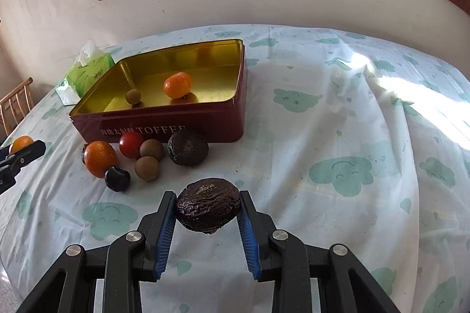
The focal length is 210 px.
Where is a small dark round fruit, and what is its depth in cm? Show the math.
Pixel: (187, 147)
Endpoints: (168, 147), (208, 147)
Size in pixels = 208 - 168 = 40 px
Real size ≈ 3.8 cm
Distance = focal length * real size / size in pixels = 210 * 3.8 / 40 = 19.9 cm
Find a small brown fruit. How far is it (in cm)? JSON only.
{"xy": [147, 167], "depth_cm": 19.1}
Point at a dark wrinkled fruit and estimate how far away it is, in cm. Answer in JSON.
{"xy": [208, 203], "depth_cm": 10.3}
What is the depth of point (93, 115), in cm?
22.4
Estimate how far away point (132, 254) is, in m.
0.068
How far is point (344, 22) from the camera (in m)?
0.444
